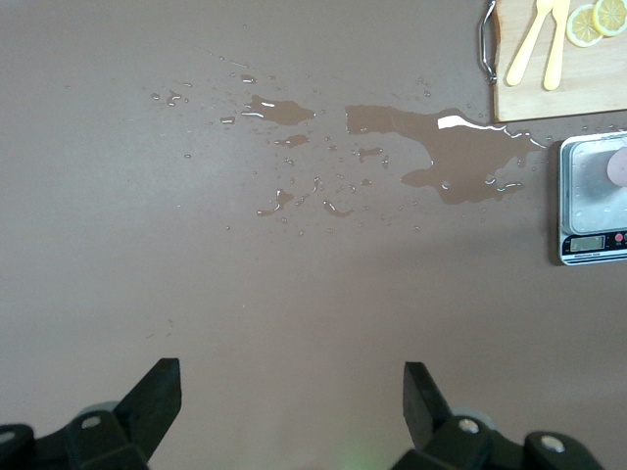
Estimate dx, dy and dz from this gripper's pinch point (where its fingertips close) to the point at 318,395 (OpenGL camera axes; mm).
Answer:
(14, -213, -505)

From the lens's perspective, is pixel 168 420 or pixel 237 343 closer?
pixel 168 420

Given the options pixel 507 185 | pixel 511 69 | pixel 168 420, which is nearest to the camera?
pixel 168 420

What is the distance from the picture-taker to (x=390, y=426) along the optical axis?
680mm

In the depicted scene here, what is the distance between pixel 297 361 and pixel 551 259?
46.2 centimetres

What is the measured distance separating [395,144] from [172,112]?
1.144 feet

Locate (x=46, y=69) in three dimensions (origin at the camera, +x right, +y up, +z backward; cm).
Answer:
(-40.9, 25.8, -57.0)

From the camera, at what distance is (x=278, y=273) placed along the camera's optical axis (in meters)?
0.630

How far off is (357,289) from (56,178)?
515mm

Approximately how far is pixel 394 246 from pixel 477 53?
32.1 centimetres

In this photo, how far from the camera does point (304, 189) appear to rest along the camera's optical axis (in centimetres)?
60.6

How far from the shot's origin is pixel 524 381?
66.7 centimetres

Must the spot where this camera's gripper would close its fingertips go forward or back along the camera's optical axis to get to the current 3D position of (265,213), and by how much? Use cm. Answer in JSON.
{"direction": "forward", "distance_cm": 44.8}

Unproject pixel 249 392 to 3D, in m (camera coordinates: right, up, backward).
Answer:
(-0.118, -0.270, -0.667)

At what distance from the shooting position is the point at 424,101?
584 mm

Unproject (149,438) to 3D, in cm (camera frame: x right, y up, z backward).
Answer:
(-5.5, -6.6, -12.4)

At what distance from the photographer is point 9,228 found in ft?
2.002

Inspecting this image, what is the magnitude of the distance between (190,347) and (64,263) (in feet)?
0.817

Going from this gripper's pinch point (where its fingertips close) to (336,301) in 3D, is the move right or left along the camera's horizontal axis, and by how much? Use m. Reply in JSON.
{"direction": "right", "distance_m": 0.044}

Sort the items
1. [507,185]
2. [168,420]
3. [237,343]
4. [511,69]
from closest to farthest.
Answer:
1. [168,420]
2. [511,69]
3. [507,185]
4. [237,343]

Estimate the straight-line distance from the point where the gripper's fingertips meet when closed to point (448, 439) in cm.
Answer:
8.0

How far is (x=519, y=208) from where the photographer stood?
61.5cm

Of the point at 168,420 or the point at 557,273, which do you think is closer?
the point at 168,420

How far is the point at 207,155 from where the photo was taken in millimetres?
596

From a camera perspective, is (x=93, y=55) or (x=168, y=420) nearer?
(x=168, y=420)

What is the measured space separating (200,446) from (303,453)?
0.187 meters

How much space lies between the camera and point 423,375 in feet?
0.445
